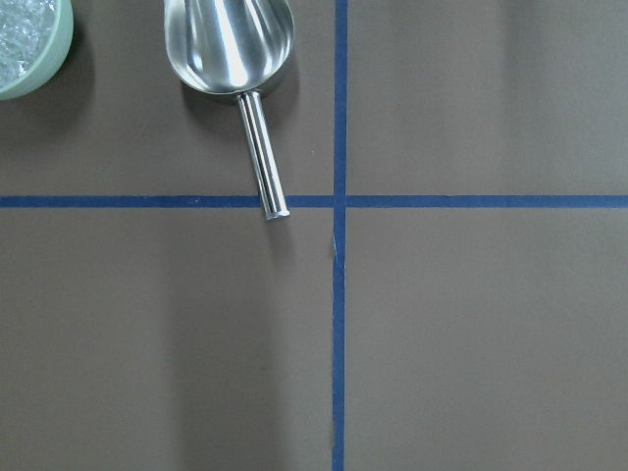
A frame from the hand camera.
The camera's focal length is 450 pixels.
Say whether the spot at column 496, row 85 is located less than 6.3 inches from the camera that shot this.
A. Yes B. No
B
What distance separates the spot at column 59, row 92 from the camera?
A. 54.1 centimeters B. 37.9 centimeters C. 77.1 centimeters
B
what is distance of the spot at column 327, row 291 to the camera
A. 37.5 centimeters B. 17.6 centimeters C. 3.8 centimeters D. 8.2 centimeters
A
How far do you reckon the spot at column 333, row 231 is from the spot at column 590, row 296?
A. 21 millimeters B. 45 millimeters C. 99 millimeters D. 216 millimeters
D
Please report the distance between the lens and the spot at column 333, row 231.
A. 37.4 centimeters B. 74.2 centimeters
A
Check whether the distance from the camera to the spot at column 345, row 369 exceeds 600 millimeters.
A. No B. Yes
A
